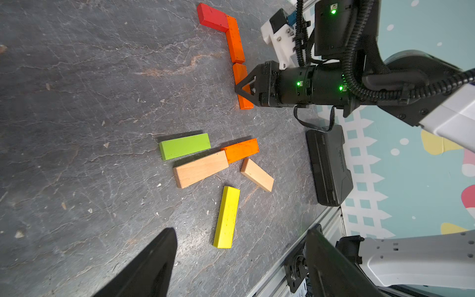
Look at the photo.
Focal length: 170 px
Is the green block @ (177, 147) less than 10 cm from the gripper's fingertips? No
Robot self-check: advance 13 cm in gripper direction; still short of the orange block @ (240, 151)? Yes
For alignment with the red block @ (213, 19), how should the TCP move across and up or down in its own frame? Move 4.9 cm to the left and 14.4 cm up.
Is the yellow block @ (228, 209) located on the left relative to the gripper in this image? Yes
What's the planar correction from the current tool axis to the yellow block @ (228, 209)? To center the yellow block @ (228, 209) on the tool axis, the gripper moves 1.8 cm to the left and 13.0 cm down.
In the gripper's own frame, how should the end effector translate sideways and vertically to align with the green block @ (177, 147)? In the gripper's frame, pointing the fingers straight at the green block @ (177, 147) calls for a shift of 8.8 cm to the left and 2.3 cm down.
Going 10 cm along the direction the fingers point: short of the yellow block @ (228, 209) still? Yes
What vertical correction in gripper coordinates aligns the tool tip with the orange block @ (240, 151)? The up/down move of the end effector in its own frame that lines it up with the orange block @ (240, 151) is 6.6 cm down.
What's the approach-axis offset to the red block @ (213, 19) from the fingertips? It's 32.0 cm.
